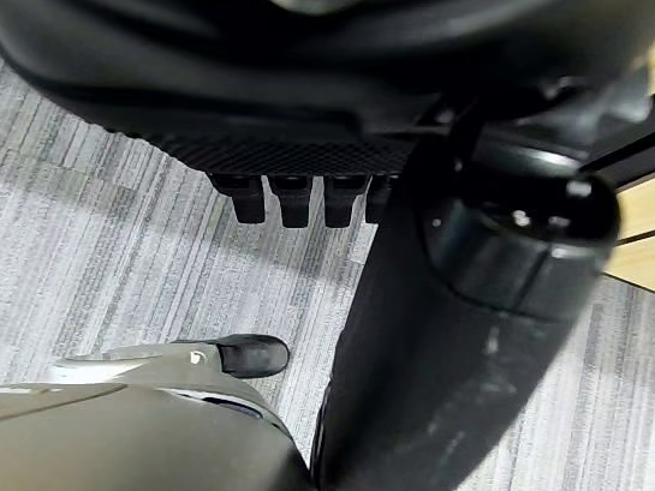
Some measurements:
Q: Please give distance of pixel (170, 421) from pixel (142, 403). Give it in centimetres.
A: The distance is about 1 cm.
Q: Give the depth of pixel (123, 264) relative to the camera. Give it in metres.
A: Maybe 0.57 m.
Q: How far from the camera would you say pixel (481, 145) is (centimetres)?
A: 5 cm or so.
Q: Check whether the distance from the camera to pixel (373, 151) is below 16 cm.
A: yes
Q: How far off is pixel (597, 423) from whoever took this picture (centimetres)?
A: 68 cm or so.
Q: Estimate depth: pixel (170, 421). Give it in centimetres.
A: Roughly 9 cm.
